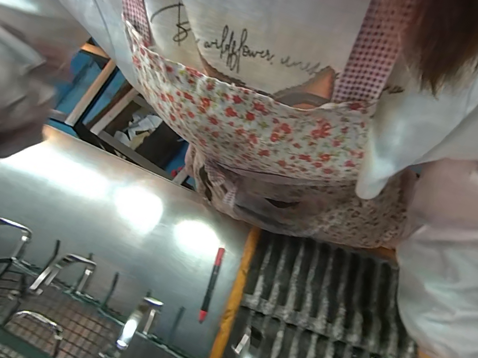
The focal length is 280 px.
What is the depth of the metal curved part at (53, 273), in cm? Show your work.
Edge pixels: (29, 291), (96, 263)
Physical size across the line of sight ≈ 7.3 cm
Size in the image = √((96 - 29)² + (291 - 263)²) = 73 px
Depth = focal length · physical size / size in the image = 280 · 7.3 / 73 = 28.0 cm
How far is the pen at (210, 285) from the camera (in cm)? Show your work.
Edge pixels: (222, 247), (200, 323)
Physical size across the line of sight ≈ 17.9 cm
Size in the image = √((222 - 200)² + (323 - 247)²) = 79 px
Depth = focal length · physical size / size in the image = 280 · 17.9 / 79 = 63.4 cm
